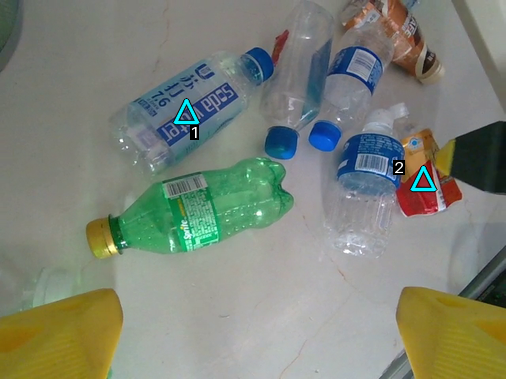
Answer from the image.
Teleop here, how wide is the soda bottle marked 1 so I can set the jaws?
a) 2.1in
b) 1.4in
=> a
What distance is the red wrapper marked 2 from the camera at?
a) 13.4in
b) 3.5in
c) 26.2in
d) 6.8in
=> a
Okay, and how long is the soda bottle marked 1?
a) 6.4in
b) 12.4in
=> a
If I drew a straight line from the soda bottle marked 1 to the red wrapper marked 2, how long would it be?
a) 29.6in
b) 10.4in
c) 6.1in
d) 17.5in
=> b
